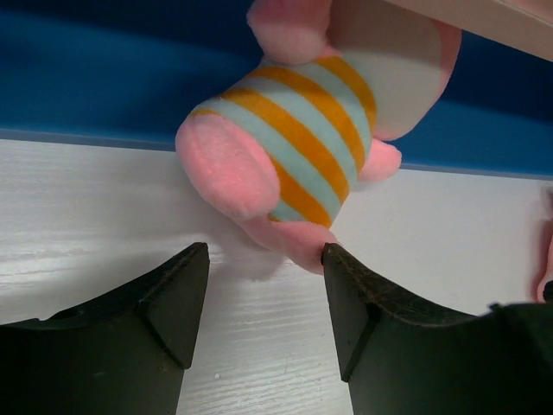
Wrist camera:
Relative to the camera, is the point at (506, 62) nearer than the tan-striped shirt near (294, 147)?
no
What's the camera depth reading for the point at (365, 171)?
18.9 cm
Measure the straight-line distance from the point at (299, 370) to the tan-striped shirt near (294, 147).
13.0 cm
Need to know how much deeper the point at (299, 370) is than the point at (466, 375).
15.1 cm
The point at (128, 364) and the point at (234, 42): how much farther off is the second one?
12.6 cm
